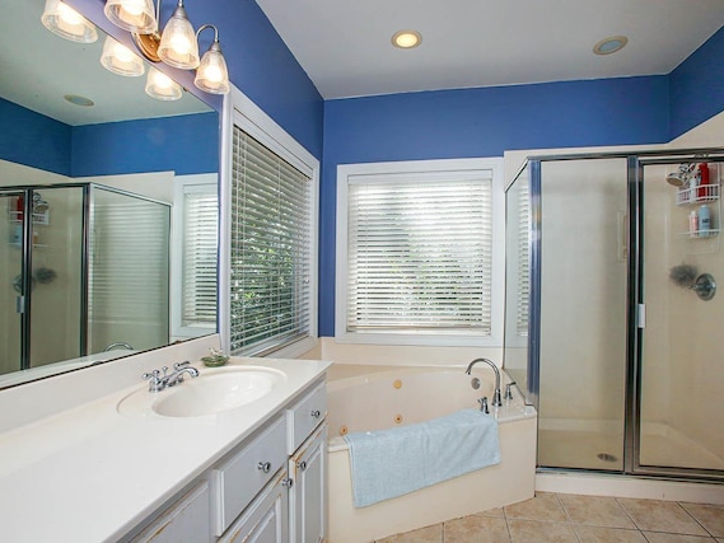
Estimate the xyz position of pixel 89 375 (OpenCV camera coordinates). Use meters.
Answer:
(-0.78, 0.30, 1.05)

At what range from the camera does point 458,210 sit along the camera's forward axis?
269 cm

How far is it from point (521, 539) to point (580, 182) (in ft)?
7.25

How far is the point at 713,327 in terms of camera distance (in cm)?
205

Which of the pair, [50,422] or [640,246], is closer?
[50,422]

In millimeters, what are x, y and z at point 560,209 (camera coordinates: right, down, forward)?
(1419, -445, 2395)

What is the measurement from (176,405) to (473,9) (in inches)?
92.2

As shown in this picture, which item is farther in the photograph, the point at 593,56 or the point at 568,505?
the point at 593,56

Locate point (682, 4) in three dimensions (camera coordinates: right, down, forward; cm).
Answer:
(171, -143, 176)

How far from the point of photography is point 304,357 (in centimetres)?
258

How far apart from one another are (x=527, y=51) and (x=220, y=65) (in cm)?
193

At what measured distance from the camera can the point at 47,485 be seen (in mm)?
639

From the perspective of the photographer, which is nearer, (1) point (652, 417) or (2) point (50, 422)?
(2) point (50, 422)

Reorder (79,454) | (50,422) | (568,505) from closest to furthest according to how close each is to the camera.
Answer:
(79,454)
(50,422)
(568,505)

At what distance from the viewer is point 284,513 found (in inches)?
44.8

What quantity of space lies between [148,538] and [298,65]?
2573mm

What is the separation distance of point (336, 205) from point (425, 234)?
2.51ft

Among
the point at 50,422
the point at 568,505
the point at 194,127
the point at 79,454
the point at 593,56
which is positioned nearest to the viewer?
the point at 79,454

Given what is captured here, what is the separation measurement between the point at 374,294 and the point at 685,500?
7.28 feet

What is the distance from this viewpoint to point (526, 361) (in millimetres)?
2182

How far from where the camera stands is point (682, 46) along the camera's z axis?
2.08 m

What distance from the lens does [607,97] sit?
8.09 feet

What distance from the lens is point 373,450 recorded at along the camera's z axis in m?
1.59
